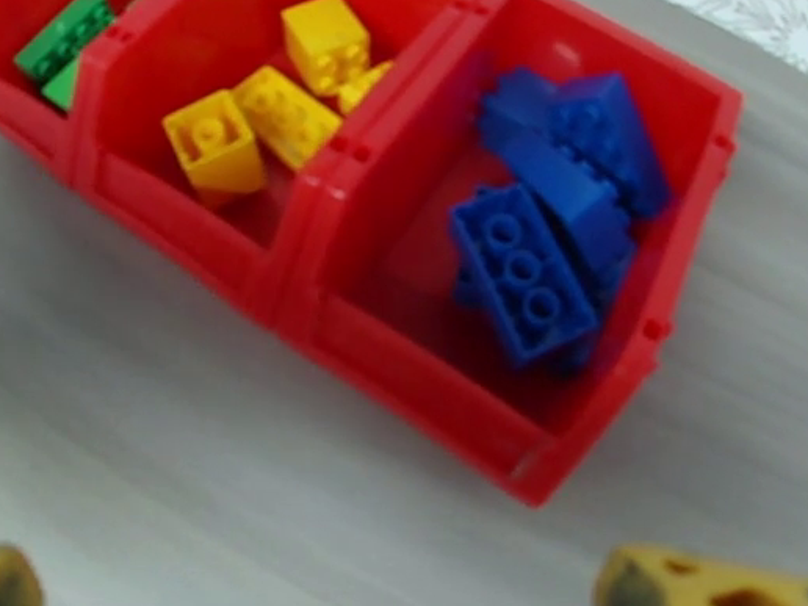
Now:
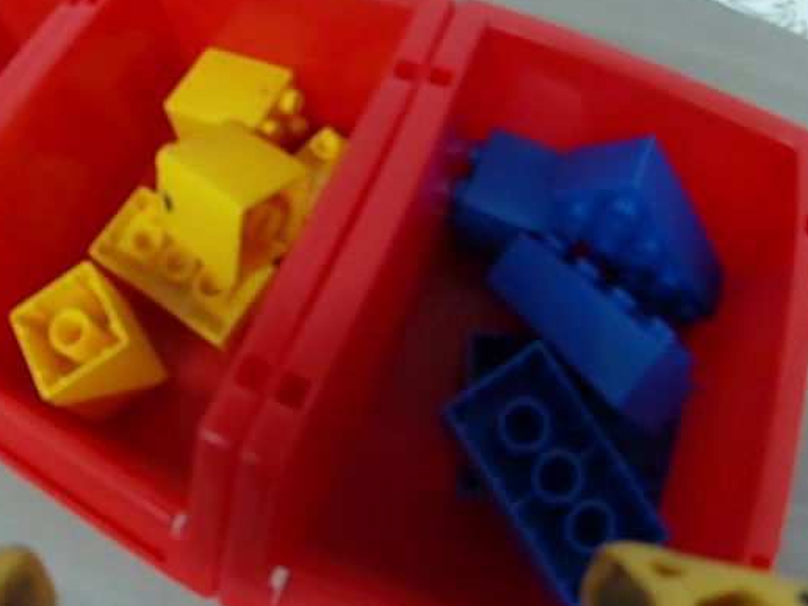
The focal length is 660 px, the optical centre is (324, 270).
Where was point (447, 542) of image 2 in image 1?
[440, 337]
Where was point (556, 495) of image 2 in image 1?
[520, 279]
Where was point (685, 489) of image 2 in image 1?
[617, 314]
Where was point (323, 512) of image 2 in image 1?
[355, 299]
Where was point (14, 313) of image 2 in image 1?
[166, 119]
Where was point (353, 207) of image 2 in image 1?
[415, 71]
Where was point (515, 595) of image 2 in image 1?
[486, 388]
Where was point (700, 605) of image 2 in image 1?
on the gripper
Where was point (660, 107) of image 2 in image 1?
[626, 57]
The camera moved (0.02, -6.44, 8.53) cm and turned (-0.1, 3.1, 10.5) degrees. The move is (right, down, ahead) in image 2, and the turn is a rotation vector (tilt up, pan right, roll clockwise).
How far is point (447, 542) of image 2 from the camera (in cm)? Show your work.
In image 1: (440, 337)
Lens distortion: too large to triangulate
Depth ≈ 18.6 cm
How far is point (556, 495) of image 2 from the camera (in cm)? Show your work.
In image 1: (520, 279)
Lens distortion: too large to triangulate
Depth ≈ 15.2 cm
